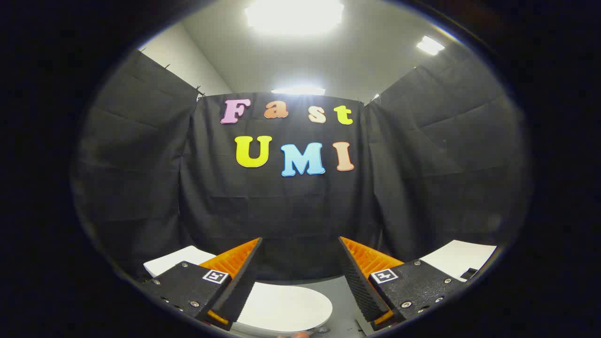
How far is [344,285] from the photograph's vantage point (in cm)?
95.2

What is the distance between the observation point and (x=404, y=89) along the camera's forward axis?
0.965m

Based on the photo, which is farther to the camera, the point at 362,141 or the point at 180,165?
the point at 362,141

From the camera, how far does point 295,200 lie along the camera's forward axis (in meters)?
1.233

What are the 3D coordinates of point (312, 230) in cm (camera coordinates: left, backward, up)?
(-6.1, -117.8, -51.2)

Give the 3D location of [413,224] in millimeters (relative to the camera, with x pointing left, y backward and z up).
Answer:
(-702, -769, -363)

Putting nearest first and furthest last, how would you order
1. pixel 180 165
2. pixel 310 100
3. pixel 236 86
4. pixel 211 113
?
pixel 180 165
pixel 211 113
pixel 310 100
pixel 236 86

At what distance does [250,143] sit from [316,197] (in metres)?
0.804

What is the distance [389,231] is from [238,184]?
123.4 centimetres

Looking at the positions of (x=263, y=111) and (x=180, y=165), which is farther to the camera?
(x=263, y=111)

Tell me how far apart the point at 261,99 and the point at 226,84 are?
235.8 cm

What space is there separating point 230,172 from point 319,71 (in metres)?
2.877

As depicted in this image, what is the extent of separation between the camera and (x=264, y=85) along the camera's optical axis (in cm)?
296.5

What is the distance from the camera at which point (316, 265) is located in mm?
1101

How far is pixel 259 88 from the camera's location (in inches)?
122.32

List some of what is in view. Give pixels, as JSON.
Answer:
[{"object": "shut lid", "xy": [281, 307]}]

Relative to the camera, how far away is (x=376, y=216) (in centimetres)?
115.7

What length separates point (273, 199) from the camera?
3.968ft
